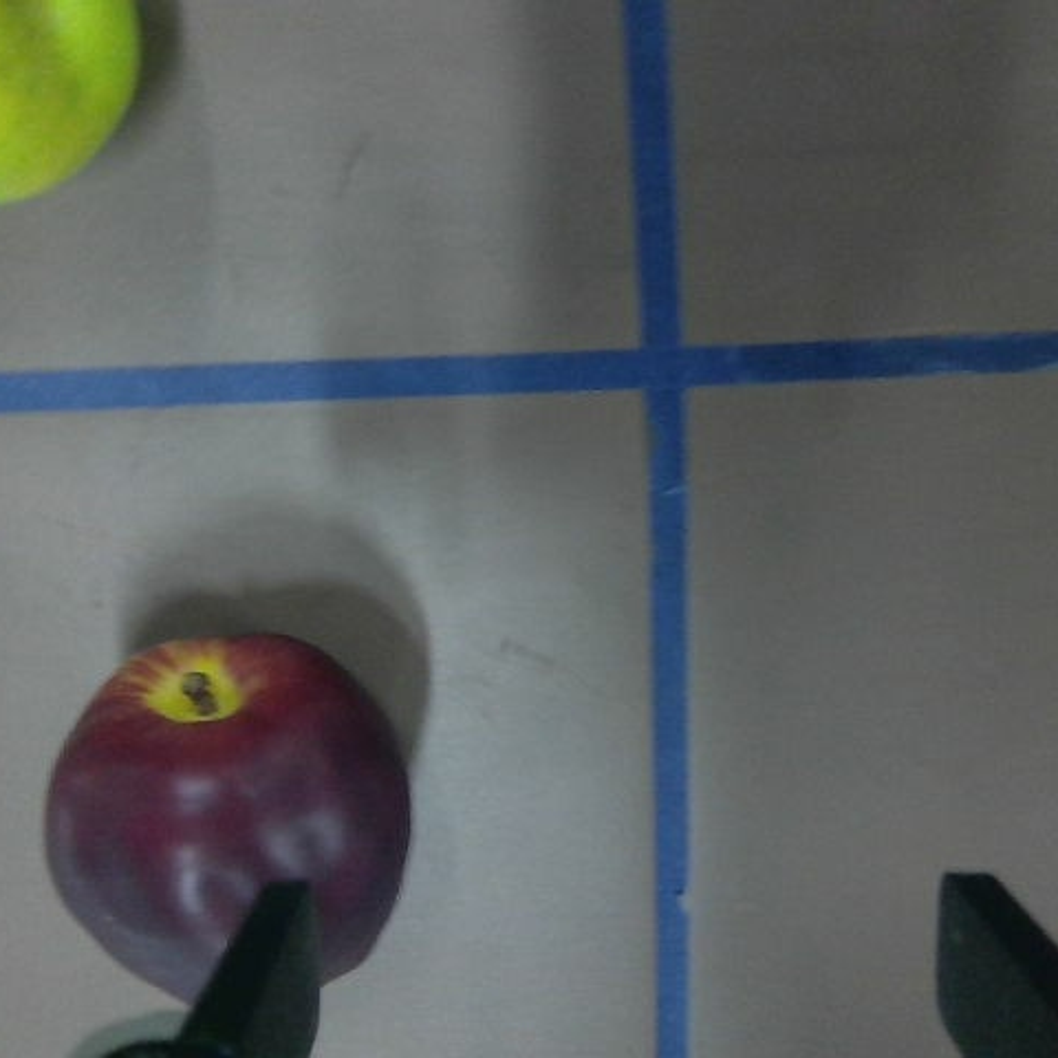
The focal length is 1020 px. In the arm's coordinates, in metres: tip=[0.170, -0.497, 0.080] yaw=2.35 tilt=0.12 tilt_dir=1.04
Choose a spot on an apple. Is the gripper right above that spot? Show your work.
Apple: at (230, 765)
Spot straight below the gripper: (580, 672)
Error right in the picture ~ -0.076 m
Error up in the picture ~ -0.001 m
Picture right, in the arm's axes = (cos(yaw), sin(yaw)) = (cos(2.35), sin(2.35)) = (-0.703, 0.711)
Picture up, in the arm's axes = (-sin(yaw), cos(yaw)) = (-0.711, -0.703)
Move = error right * picture right + error up * picture up = -0.076 * (-0.703, 0.711) + (-0.001) * (-0.711, -0.703) = (0.054, -0.053) m
New position = tip + move = (0.170, -0.497) + (0.054, -0.053) = (0.224, -0.550) m
Length of the move = sqrt(0.054**2 + (-0.053)**2) = 0.076 m
Lined up (within 0.02 m)? 0.076 >= 0.02, so no
